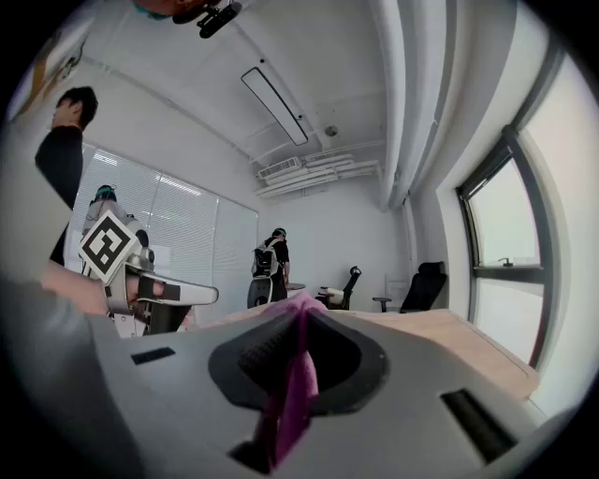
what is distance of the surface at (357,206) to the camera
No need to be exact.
around 258 centimeters
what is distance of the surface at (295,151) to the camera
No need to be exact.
around 262 centimeters
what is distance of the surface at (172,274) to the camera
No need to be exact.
around 163 centimeters
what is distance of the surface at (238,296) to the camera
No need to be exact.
around 260 centimeters
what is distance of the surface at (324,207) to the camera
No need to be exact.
around 288 centimeters
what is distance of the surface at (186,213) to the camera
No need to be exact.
around 187 centimeters
